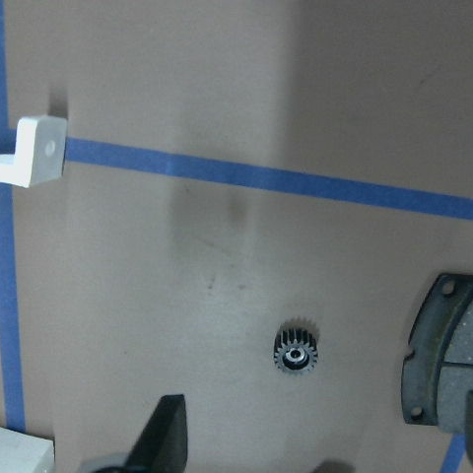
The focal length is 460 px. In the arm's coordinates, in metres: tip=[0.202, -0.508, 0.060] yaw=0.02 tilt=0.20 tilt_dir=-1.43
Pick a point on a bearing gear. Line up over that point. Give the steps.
Bearing gear: at (295, 344)
Going straight down, the gripper lands at: (309, 312)
Gap right in the picture ≈ -0.007 m
Gap up in the picture ≈ -0.012 m
Picture right, in the arm's axes = (cos(yaw), sin(yaw)) = (cos(0.02), sin(0.02)) = (1.000, 0.020)
Picture up, in the arm's axes = (-sin(yaw), cos(yaw)) = (-0.020, 1.000)
Move = gap right × picture right + gap up × picture up = -0.007 × (1.000, 0.020) + (-0.012) × (-0.020, 1.000) = (-0.007, -0.012) m
Target = tip + move = (0.202, -0.508) + (-0.007, -0.012) = (0.195, -0.520) m
Length of the move = √((-0.007)² + (-0.012)²) = 0.014 m
Lined up to begin with (within 0.02 m)? 0.014 < 0.02, so yes
